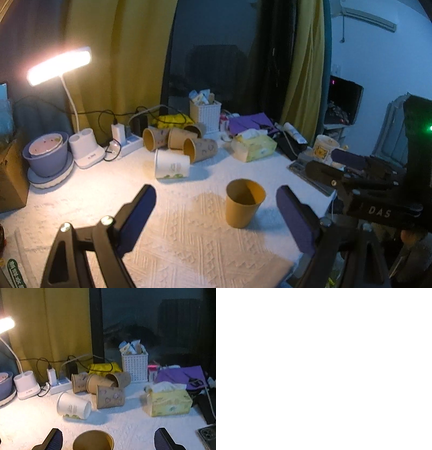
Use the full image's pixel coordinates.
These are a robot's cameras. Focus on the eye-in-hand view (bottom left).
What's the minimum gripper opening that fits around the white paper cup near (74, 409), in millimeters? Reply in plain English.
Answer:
A gripper closing on the white paper cup near (74, 409) needs an opening of about 61 millimeters.
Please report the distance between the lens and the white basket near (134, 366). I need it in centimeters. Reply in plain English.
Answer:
The white basket near (134, 366) sits 56.7 centimeters from the camera.
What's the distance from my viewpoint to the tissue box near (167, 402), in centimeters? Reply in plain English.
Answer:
The camera sees the tissue box near (167, 402) at a depth of 38.3 centimeters.
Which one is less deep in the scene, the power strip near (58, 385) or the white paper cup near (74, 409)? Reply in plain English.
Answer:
Comparing how far the power strip near (58, 385) and the white paper cup near (74, 409) are from the camera, the nearer is the white paper cup.
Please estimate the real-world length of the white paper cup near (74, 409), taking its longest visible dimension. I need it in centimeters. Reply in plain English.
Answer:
Taking its longest dimension, the white paper cup near (74, 409) measures about 9.6 centimeters.
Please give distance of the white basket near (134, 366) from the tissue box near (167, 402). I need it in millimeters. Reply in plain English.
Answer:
The direct distance between the white basket near (134, 366) and the tissue box near (167, 402) works out to 230 millimeters.
